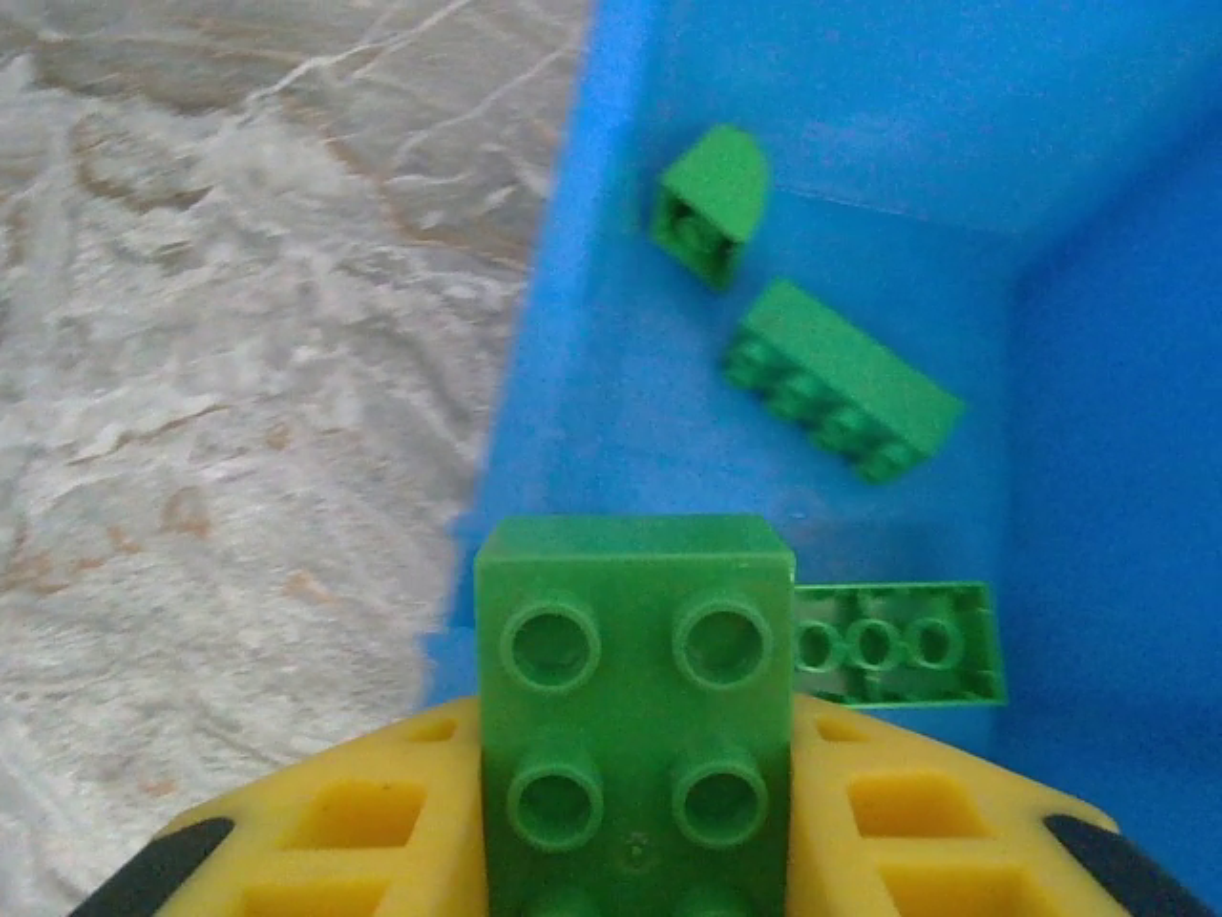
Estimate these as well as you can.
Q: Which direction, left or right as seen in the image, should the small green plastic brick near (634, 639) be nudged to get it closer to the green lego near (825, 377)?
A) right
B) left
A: A)
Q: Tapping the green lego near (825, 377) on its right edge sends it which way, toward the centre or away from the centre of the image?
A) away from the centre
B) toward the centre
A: B)
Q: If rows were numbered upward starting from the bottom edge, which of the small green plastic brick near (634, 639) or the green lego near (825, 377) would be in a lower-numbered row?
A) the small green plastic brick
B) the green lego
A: A)
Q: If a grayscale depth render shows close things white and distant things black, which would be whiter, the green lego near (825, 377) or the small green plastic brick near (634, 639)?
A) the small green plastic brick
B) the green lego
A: A)
